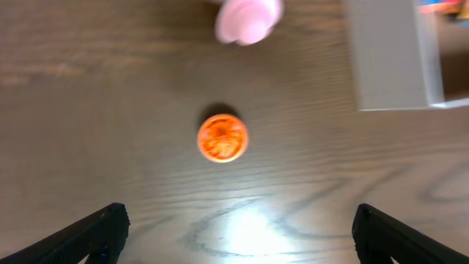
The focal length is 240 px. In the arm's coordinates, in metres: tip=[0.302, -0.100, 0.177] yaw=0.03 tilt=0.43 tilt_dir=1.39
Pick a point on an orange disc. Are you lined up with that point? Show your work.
Orange disc: at (222, 138)
Spot straight below the gripper: (220, 158)
Gap right in the image ≈ 0.003 m
Gap up in the image ≈ 0.022 m
Image right, in the arm's axes = (cos(yaw), sin(yaw)) = (cos(0.03), sin(0.03)) = (1.000, 0.030)
Image up, in the arm's axes = (-sin(yaw), cos(yaw)) = (-0.030, 1.000)
Move = gap right × image right + gap up × image up = 0.003 × (1.000, 0.030) + 0.022 × (-0.030, 1.000) = (0.002, 0.022) m
Goal = tip + move = (0.302, -0.100) + (0.002, 0.022) = (0.304, -0.078) m
Length of the move = √(0.002² + 0.022²) = 0.022 m
Lined up (within 0.02 m)? 0.022 ≥ 0.02, so no
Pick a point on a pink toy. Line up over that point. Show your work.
Pink toy: at (248, 17)
Spot straight below the gripper: (220, 158)
Gap right in the image ≈ 0.024 m
Gap up in the image ≈ 0.139 m
Image right, in the arm's axes = (cos(yaw), sin(yaw)) = (cos(0.03), sin(0.03)) = (1.000, 0.030)
Image up, in the arm's axes = (-sin(yaw), cos(yaw)) = (-0.030, 1.000)
Move = gap right × image right + gap up × image up = 0.024 × (1.000, 0.030) + 0.139 × (-0.030, 1.000) = (0.020, 0.140) m
Goal = tip + move = (0.302, -0.100) + (0.020, 0.140) = (0.322, 0.040) m
Length of the move = √(0.020² + 0.140²) = 0.141 m
Already lined up (within 0.02 m)? 0.141 ≥ 0.02, so no
